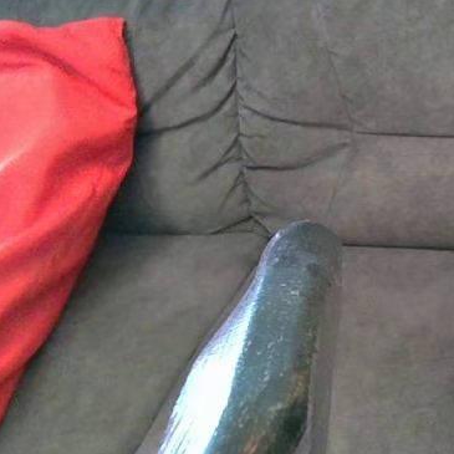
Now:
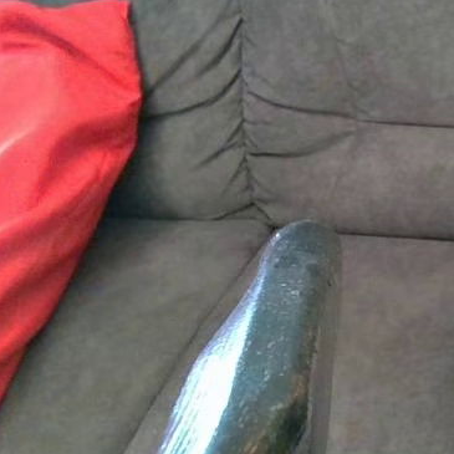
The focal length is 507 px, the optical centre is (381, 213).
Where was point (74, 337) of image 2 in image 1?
[73, 355]
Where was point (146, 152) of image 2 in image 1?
[142, 168]
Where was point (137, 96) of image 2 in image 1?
[133, 112]
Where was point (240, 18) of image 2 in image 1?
[234, 33]
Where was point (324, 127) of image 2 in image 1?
[319, 139]
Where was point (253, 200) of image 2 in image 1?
[250, 214]
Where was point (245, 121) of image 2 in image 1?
[241, 135]
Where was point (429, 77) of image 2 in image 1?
[423, 88]
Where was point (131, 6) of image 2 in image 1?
[125, 24]
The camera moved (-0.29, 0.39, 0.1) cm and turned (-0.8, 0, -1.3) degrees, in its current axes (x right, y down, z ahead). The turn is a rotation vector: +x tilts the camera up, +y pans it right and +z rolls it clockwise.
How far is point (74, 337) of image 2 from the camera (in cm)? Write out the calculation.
In image 1: (73, 355)
Lens distortion: small
Corrected for the turn = (73, 355) rotated by (0.8, 0, 1.3) degrees = (71, 340)
Parallax in x = 71 - 74 = -3 px, too small to triangulate
Depth by eye ~ 47.4 cm
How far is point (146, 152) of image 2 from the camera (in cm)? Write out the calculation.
In image 1: (142, 168)
Lens distortion: small
Corrected for the turn = (142, 168) rotated by (0.8, 0, 1.3) degrees = (143, 155)
Parallax in x = 143 - 146 = -3 px, too small to triangulate
Depth by eye ~ 60.9 cm
